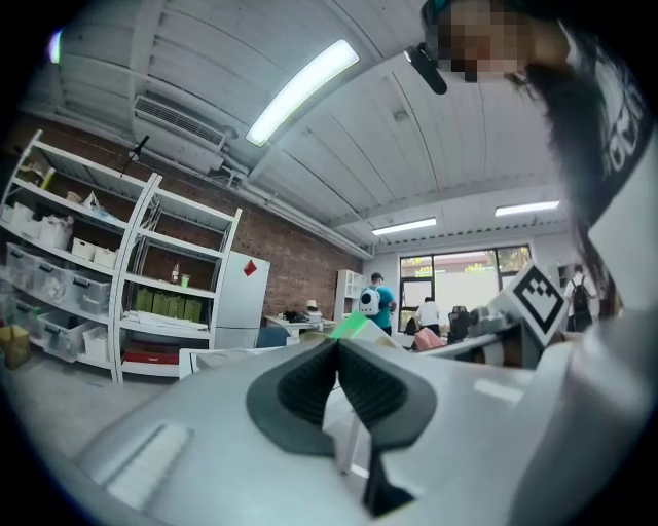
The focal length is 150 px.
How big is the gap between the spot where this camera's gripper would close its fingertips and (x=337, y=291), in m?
3.69

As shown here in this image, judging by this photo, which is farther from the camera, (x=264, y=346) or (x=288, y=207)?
(x=288, y=207)

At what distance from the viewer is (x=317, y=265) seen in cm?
336.3

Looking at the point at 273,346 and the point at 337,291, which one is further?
the point at 337,291

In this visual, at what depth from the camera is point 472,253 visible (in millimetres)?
3232

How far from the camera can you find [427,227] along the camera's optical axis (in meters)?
3.24

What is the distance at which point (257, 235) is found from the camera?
239.1cm

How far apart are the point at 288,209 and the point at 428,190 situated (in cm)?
228.7

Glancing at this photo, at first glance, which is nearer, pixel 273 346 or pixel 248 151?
pixel 273 346

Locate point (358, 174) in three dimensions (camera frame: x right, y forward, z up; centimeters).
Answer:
(39.4, 203.5, 127.6)

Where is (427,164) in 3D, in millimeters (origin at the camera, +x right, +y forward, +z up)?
(1267, 1651, 1292)

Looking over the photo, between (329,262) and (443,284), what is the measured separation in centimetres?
306.0

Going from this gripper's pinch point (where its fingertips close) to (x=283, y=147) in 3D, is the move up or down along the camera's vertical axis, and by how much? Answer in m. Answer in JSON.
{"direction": "up", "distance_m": 1.369}

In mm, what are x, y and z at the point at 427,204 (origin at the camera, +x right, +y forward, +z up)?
(1540, 2168, 927)

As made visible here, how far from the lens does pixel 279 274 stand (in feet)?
8.66

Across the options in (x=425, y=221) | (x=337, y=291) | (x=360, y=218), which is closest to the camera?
(x=425, y=221)

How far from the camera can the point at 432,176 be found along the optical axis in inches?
71.13

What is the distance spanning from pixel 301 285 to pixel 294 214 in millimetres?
1351

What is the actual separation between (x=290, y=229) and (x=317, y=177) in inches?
47.51

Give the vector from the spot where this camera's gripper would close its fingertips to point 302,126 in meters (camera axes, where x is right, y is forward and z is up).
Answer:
(-0.288, 1.131, 1.410)

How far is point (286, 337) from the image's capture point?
1.39 m

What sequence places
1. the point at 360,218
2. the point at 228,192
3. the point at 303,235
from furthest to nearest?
the point at 303,235
the point at 360,218
the point at 228,192

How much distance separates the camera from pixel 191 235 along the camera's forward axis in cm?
163.3

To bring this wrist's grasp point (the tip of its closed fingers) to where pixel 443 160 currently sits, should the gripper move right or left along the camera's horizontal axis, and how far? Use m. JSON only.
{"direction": "right", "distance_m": 1.432}

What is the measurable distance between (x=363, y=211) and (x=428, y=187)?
1253mm

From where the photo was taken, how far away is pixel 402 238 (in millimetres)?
3997

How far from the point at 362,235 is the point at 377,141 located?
9.099ft
